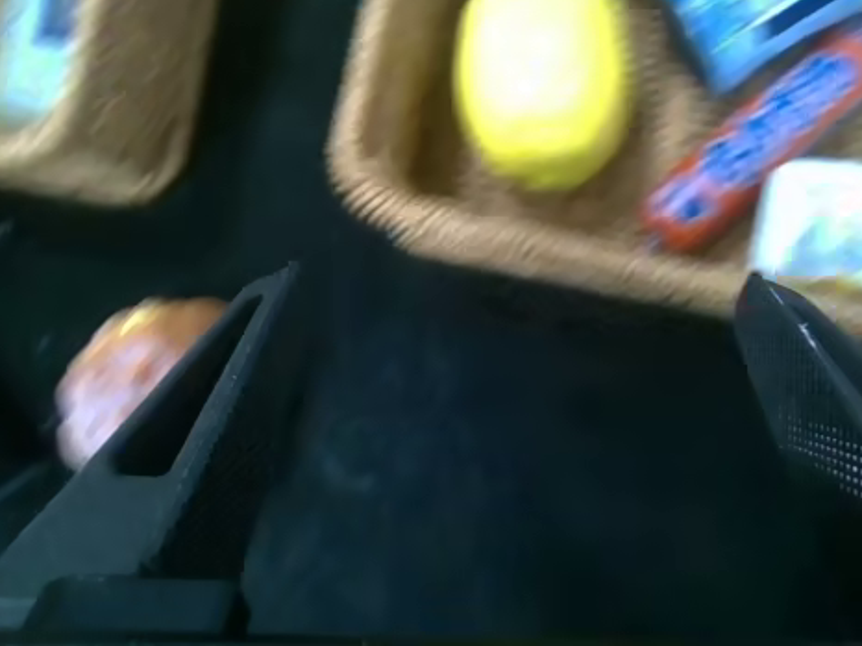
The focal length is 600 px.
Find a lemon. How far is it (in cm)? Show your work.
Pixel: (541, 76)
Endpoints: (452, 86), (635, 86)
Size in the image = 635 - 452 = 183 px
True size ≈ 6.2 cm
Depth = focal length × true size / size in the image = 600 × 6.2 / 183 = 20.3 cm
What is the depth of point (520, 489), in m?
0.251
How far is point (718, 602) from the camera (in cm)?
24.2
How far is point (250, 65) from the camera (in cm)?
26.6
